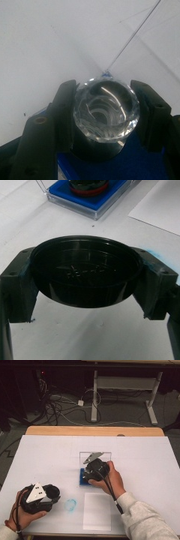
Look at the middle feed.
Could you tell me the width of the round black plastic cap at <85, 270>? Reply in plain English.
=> A grasp on the round black plastic cap at <85, 270> requires a jaw opening of about 5.7 cm.
